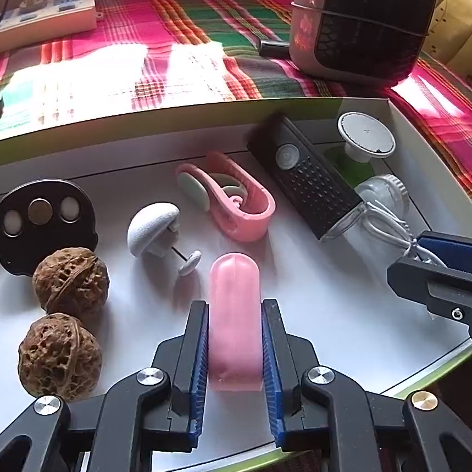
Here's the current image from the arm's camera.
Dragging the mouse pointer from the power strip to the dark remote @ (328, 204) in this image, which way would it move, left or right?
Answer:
right
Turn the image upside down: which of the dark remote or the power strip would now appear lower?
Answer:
the power strip
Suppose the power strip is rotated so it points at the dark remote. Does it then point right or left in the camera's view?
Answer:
right
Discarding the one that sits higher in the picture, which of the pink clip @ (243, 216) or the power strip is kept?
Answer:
the pink clip
